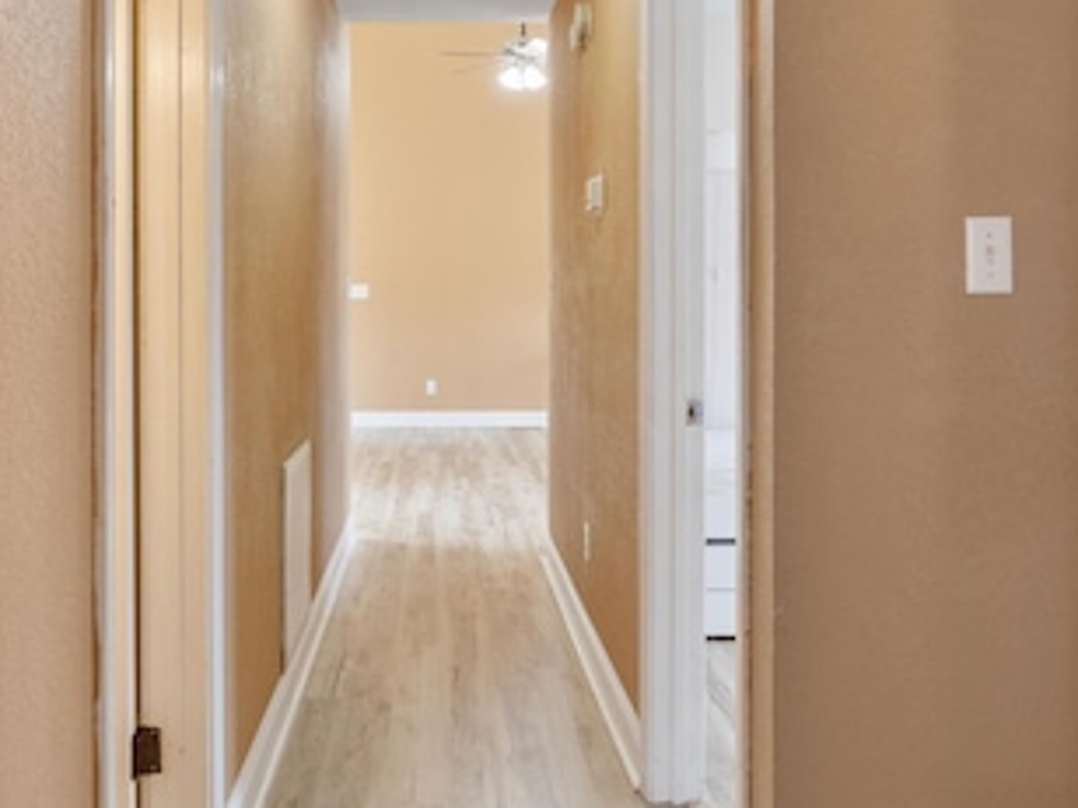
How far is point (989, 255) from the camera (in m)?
1.621
